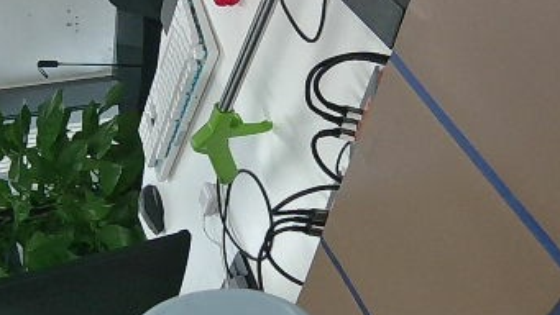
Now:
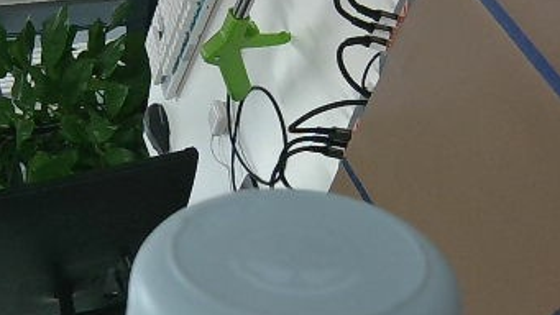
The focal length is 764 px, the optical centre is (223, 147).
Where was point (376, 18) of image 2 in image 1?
[344, 113]
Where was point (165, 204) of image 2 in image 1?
[161, 283]
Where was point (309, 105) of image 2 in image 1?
[290, 188]
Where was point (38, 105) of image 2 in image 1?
[35, 186]
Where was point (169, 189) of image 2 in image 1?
[165, 269]
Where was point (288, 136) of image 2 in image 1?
[273, 217]
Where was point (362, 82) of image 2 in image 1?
[335, 168]
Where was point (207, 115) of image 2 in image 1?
[199, 196]
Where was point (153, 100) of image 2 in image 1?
[147, 182]
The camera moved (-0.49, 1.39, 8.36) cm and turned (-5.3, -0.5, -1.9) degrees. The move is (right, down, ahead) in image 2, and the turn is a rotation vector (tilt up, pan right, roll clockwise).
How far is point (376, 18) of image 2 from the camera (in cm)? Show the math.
In image 1: (344, 113)
Lens distortion: small
Corrected for the turn = (344, 113) rotated by (5.3, 0.5, 1.9) degrees = (354, 46)
Parallax in y = 46 - 18 = 28 px
Pixels from centre = 46 - 147 = -101 px
Depth = (focal length × move down - pixels from centre × move ahead) / parallax = (764 × 1.39 - (-101) × 8.36) / 28 = (1061.96 - (-844.36)) / 28 = 1906.32 / 28 = 68.1 cm
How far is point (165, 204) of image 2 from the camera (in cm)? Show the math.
In image 1: (161, 283)
Lens distortion: small
Corrected for the turn = (161, 283) rotated by (5.3, 0.5, 1.9) degrees = (165, 209)
Parallax in y = 209 - 204 = 5 px, too small to triangulate
Estimated depth ≈ 95.9 cm
